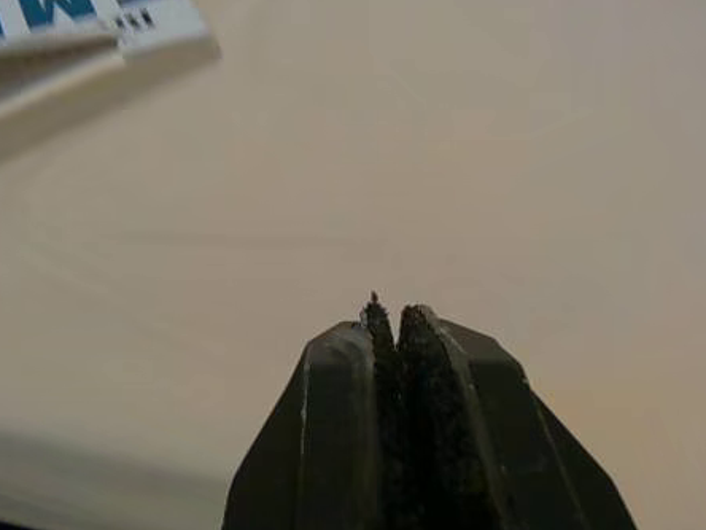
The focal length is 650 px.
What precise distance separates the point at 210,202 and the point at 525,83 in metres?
0.132

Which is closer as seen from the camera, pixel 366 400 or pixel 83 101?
pixel 366 400

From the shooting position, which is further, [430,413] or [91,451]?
[91,451]

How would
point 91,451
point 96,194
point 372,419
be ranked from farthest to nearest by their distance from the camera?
point 96,194
point 91,451
point 372,419

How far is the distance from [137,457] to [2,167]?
0.138 meters

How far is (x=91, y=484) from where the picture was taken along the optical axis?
213 millimetres

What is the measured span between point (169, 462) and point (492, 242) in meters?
0.129

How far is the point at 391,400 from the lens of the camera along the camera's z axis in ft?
0.253

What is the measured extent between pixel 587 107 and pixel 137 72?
187 mm

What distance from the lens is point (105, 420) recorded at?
210mm

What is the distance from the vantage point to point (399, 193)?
0.238m

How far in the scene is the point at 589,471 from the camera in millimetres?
67

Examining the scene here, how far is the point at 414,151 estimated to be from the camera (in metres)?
0.247

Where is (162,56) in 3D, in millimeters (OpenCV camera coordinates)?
(-85, -92, 285)

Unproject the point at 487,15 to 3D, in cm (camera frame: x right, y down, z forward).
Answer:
(5.7, -10.7, 28.1)

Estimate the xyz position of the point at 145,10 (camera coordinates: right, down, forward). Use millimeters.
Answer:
(-96, -117, 295)

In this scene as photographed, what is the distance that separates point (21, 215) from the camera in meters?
0.249

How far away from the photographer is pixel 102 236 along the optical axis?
0.796ft

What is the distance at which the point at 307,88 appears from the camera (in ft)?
0.884

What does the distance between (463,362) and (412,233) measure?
153mm

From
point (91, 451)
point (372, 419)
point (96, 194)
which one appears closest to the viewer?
point (372, 419)

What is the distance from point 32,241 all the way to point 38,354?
0.047 meters

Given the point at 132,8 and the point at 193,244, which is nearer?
the point at 193,244
